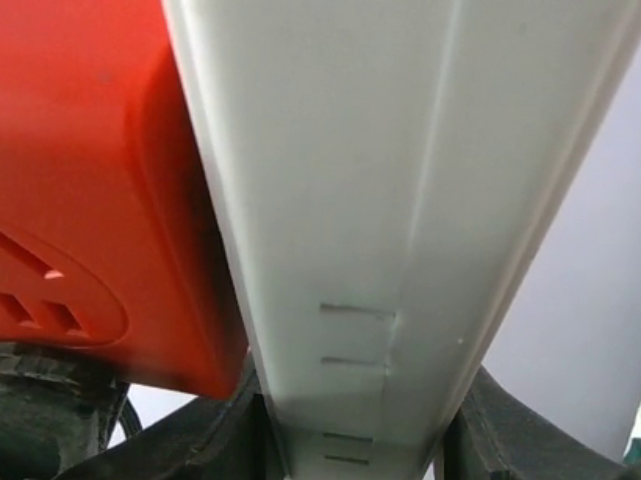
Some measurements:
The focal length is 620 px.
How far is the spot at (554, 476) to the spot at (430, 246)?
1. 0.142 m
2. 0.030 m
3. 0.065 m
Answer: 2
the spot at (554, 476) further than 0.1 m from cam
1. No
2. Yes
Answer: 1
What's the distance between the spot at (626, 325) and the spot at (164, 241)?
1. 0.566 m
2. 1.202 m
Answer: 1
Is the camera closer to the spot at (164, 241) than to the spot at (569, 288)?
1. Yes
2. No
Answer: 1
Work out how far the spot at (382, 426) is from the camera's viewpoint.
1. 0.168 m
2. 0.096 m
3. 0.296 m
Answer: 2
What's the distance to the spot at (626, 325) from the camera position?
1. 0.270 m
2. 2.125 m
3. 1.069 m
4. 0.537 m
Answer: 4
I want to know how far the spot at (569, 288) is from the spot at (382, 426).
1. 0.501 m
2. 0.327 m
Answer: 1
